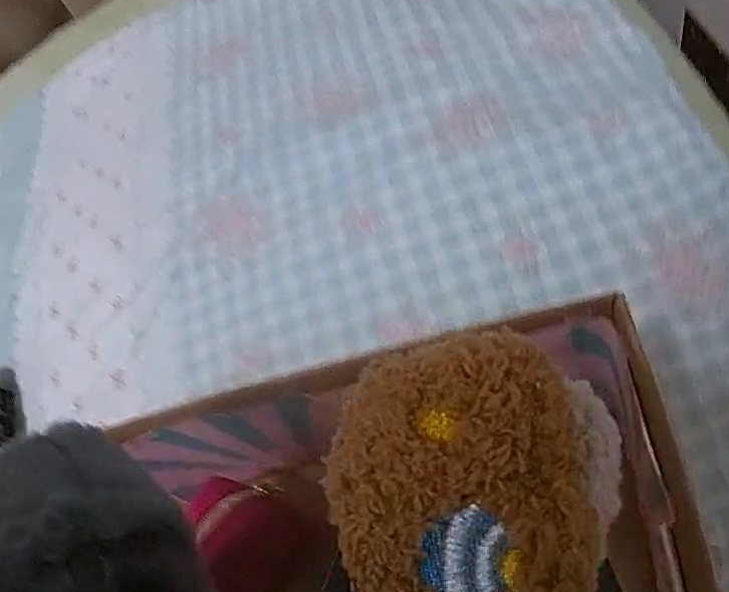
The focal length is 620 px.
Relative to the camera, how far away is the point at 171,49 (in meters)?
0.55

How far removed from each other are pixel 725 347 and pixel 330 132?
291mm

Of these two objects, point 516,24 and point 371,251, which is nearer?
point 371,251

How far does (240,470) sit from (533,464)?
238 millimetres

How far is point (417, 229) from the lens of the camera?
0.37 m

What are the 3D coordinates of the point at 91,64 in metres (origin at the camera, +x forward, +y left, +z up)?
(0.600, 0.303, 0.261)

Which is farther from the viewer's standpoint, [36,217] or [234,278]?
[36,217]

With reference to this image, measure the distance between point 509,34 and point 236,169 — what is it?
0.718 feet

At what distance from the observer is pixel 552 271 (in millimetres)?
329

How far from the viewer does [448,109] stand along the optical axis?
0.40 meters

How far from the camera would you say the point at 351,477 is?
0.10m

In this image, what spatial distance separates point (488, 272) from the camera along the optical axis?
341 mm

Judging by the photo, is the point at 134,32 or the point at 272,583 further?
the point at 134,32

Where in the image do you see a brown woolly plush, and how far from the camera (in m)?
(466, 513), 0.090 m

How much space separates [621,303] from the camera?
0.688ft

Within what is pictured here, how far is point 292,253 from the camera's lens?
394 millimetres

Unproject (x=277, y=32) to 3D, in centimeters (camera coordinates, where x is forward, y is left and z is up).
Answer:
(50.7, 8.2, 23.2)

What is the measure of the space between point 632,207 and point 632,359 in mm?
158
